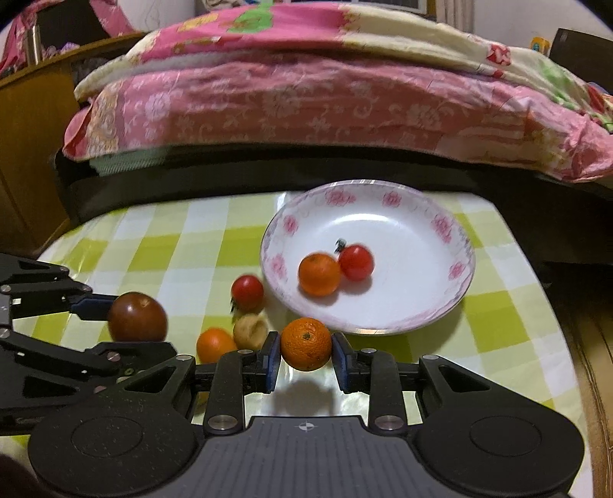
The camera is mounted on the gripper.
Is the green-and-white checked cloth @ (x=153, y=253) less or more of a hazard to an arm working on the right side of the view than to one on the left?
less
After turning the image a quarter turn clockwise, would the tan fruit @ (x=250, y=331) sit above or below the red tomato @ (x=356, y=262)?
above
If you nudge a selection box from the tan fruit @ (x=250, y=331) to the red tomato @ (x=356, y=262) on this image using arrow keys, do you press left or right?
right
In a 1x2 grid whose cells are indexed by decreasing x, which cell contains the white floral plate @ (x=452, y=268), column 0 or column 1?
column 0
